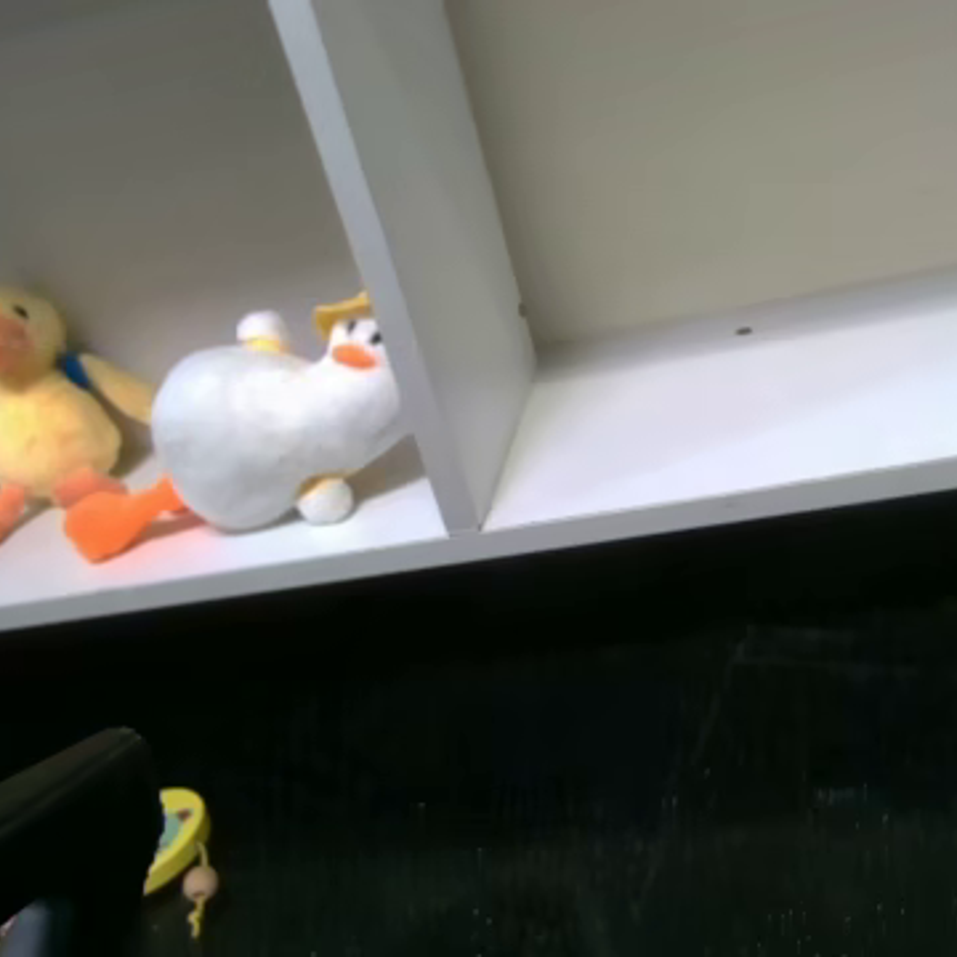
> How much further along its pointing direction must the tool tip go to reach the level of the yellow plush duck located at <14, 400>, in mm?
Around 319 mm
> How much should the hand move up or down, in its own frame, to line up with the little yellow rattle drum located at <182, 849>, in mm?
202 mm down
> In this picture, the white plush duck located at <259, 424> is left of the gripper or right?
Left
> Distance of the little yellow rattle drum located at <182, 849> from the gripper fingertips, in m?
Around 0.292 m
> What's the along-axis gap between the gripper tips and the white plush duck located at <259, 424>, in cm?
Around 23.7 cm
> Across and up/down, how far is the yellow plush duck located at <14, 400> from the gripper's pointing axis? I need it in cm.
28.2 cm left; 9.1 cm down
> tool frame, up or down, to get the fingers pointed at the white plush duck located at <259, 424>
Down
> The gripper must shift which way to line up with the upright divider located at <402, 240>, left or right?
Left
